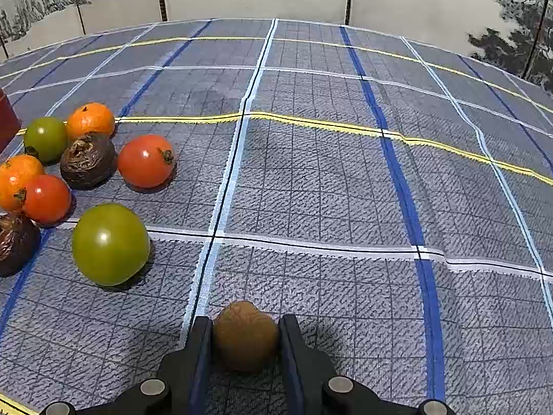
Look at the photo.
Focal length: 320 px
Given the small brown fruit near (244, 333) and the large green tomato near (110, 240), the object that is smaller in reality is the small brown fruit.
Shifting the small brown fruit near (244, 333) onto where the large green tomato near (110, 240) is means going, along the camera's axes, 5 cm left, 3 cm up and 1 cm forward.
